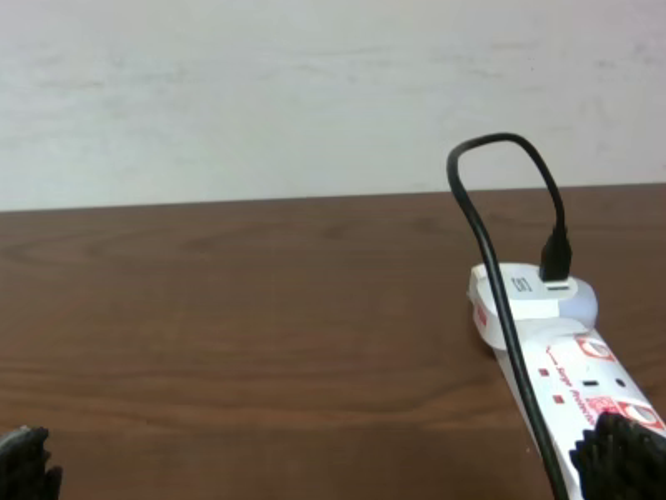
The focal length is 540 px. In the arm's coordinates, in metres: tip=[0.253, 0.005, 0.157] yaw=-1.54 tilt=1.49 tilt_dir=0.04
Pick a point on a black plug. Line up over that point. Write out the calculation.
Black plug: at (556, 260)
Spot straight below the gripper: below the picture
Gap right in the picture ≈ 0.148 m
Gap up in the picture ≈ 0.229 m
Picture right, in the arm's axes = (cos(yaw), sin(yaw)) = (cos(-1.54), sin(-1.54)) = (0.031, -1.000)
Picture up, in the arm's axes = (-sin(yaw), cos(yaw)) = (1.000, 0.031)
Move = gap right × picture right + gap up × picture up = 0.148 × (0.031, -1.000) + 0.229 × (1.000, 0.031) = (0.234, -0.141) m
Goal = tip + move = (0.253, 0.005) + (0.234, -0.141) = (0.487, -0.136) m
Length of the move = √(0.234² + (-0.141)²) = 0.273 m
Lined up already (within 0.02 m)? 0.273 ≥ 0.02, so no
